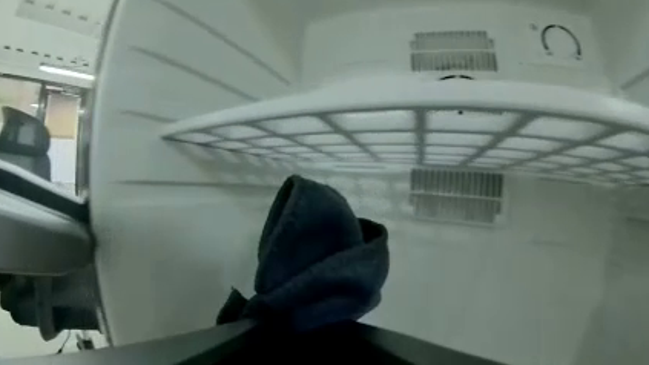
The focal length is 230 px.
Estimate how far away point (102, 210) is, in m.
0.102
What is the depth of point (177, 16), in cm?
12.0
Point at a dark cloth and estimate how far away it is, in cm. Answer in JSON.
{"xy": [319, 253], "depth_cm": 9.6}
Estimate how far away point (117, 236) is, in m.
0.110
